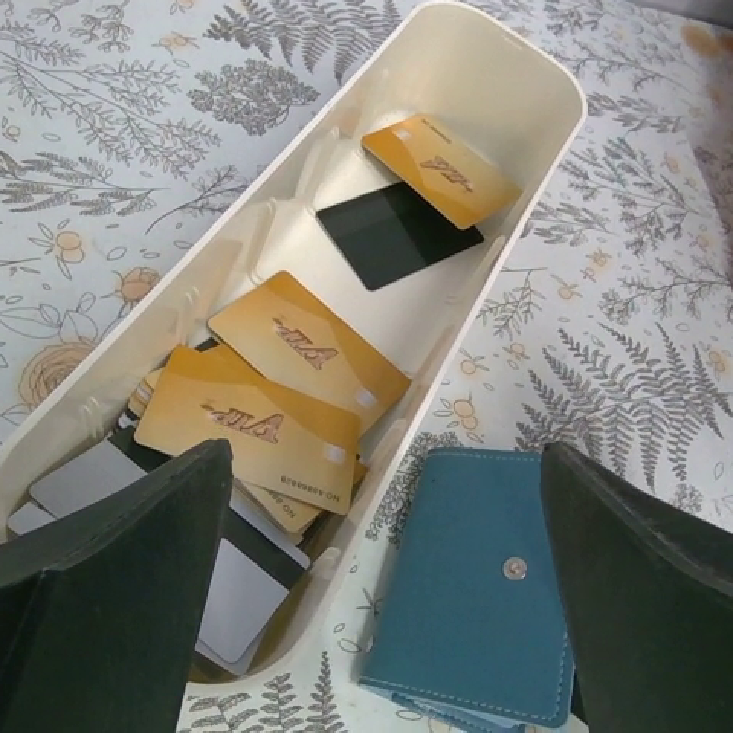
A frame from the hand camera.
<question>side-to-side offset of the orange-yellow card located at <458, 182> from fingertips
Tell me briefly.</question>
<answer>1.4 in to the right, approximately.</answer>
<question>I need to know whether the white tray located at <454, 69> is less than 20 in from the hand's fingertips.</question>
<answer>Yes.</answer>
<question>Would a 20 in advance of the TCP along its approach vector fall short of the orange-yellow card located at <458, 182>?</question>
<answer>No.</answer>
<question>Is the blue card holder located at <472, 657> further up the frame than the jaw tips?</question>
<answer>No.</answer>
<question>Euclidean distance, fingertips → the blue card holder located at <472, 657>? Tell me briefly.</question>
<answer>Estimated at 4.6 in.</answer>
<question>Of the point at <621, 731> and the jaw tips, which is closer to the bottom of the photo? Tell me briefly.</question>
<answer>The point at <621, 731> is closer to the bottom edge than the jaw tips.</answer>
